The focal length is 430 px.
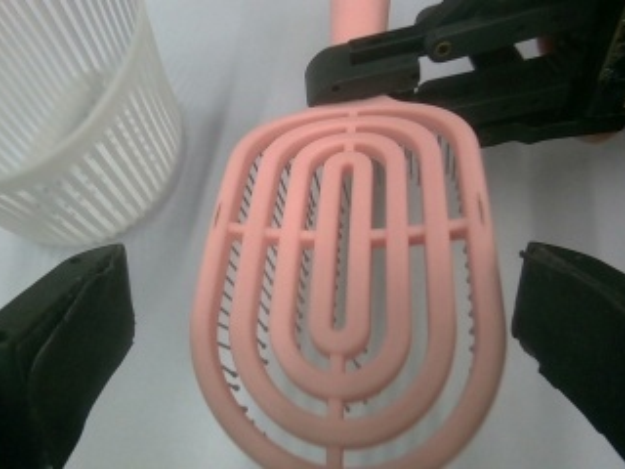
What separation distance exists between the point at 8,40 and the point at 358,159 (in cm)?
20.5

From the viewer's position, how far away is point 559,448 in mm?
218

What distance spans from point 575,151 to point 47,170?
0.990ft

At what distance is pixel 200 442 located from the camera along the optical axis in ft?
0.669

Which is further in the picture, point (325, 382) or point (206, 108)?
point (206, 108)

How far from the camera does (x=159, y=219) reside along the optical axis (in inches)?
9.70

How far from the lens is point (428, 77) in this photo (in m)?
0.291

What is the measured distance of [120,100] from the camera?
0.173m

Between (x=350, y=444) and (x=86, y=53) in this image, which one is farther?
(x=86, y=53)

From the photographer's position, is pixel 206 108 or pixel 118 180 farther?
pixel 206 108

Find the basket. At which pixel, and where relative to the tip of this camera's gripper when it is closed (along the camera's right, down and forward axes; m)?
[30, 126], offset (-0.170, -0.073, 0.127)

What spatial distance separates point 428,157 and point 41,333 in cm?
11.3

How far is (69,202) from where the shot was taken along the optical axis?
186 millimetres

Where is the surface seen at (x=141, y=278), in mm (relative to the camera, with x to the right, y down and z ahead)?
(-97, 25, 233)

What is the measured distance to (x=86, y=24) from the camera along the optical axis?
235 mm

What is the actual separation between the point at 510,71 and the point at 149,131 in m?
0.162

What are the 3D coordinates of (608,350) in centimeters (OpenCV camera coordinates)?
(4.9, 2.0, 7.5)

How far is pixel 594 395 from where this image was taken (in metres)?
0.078
